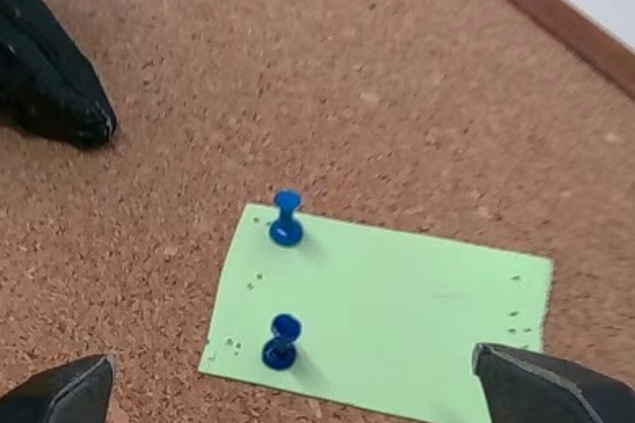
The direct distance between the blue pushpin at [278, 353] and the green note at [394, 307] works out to three centimetres.
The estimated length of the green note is eight centimetres.
